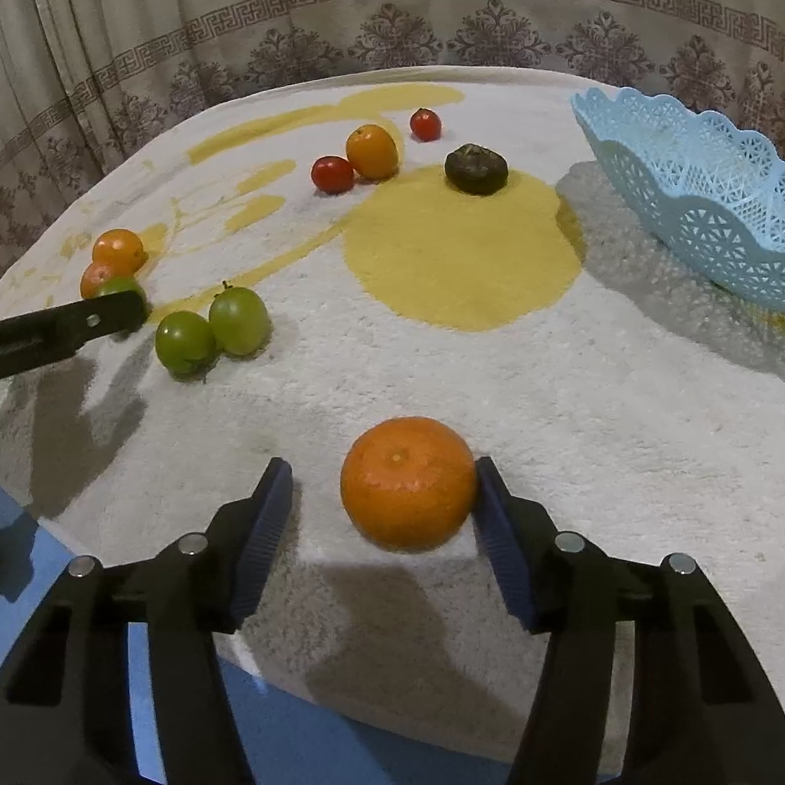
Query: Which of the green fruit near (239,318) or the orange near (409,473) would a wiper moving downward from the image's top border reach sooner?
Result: the green fruit
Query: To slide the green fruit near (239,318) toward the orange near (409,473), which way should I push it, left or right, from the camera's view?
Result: right
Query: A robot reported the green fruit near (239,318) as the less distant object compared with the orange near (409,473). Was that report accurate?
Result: no
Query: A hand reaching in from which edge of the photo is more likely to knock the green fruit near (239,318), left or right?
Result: left
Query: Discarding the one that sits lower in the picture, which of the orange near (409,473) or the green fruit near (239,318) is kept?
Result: the green fruit
